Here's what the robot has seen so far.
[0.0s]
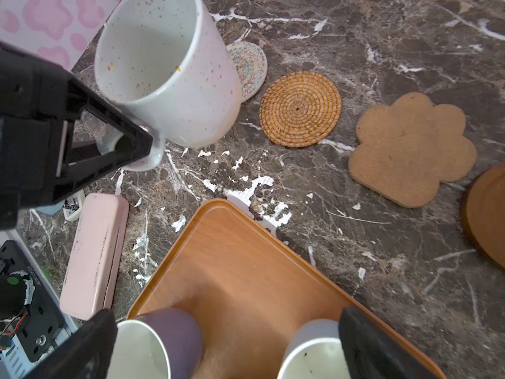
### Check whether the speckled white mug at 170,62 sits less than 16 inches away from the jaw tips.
yes

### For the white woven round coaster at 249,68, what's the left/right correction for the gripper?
It's 1.6 inches to the right.

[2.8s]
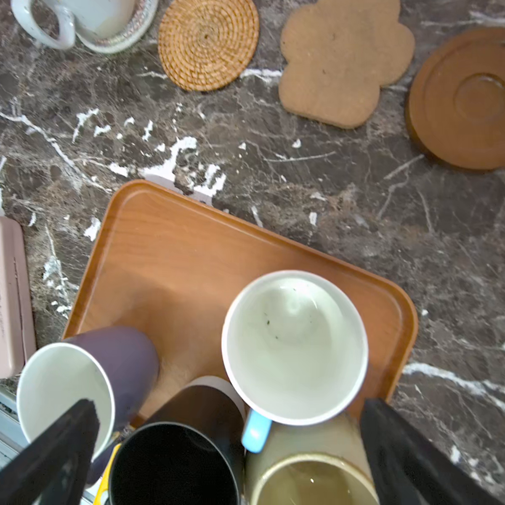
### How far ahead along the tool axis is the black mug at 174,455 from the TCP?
Close to 3.0 inches.

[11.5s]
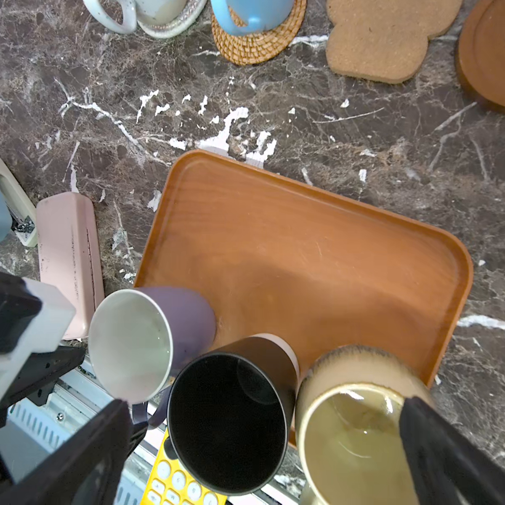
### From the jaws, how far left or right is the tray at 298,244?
Around 1.5 inches to the right.

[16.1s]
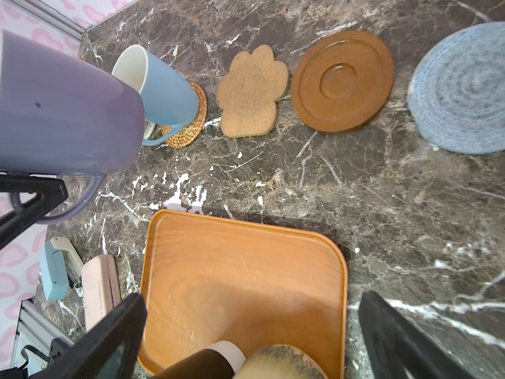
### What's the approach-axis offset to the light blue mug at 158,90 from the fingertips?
Approx. 9.7 inches.

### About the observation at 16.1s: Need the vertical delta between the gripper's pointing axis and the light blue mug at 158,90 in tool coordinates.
Looks like 1.7 inches up.

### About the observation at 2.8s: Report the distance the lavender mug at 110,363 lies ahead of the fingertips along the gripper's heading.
Close to 3.9 inches.

